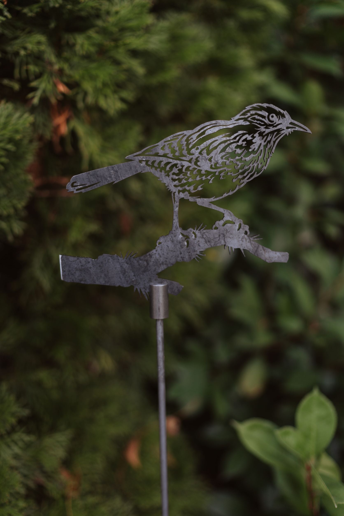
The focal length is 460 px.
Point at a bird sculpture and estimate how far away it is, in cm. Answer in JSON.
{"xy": [205, 159], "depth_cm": 31.3}
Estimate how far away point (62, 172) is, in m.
0.427
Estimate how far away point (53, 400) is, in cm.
43.8
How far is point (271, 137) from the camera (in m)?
0.324
